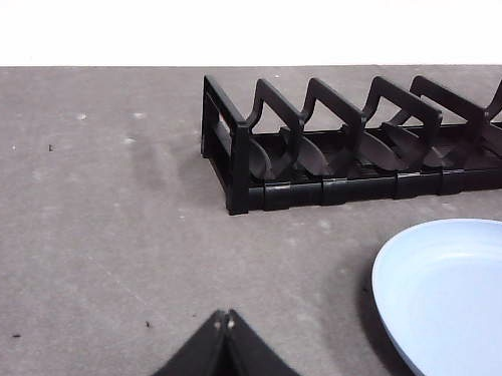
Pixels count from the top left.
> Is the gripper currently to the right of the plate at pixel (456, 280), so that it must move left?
Nope.
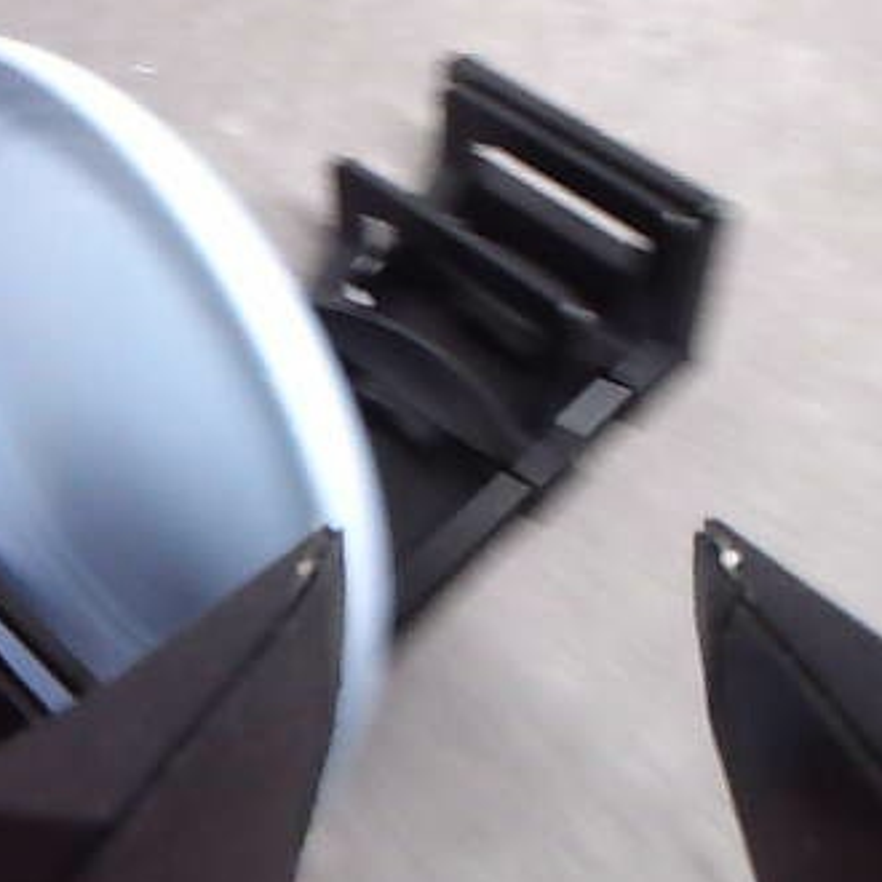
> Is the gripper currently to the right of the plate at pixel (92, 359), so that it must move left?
Yep.
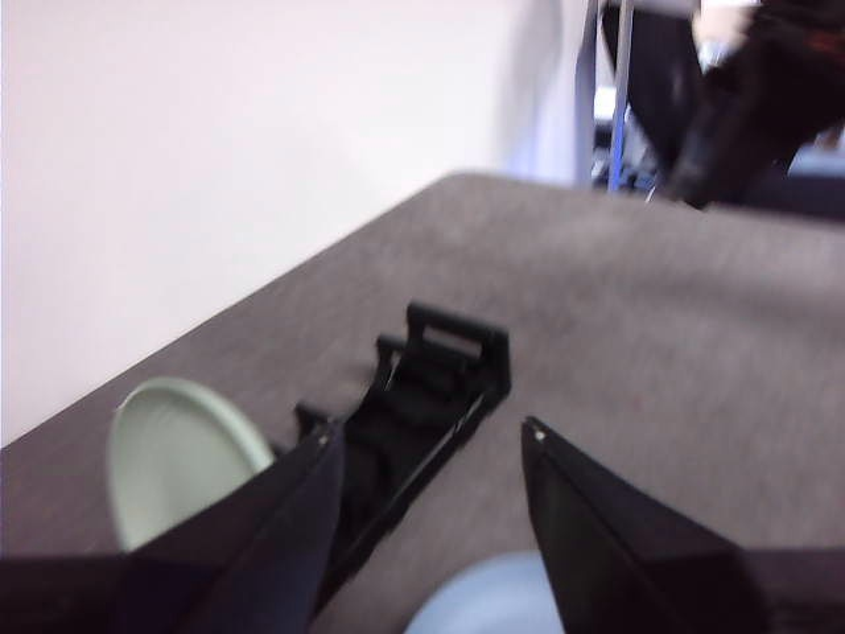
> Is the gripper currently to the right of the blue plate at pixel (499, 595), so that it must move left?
Nope.
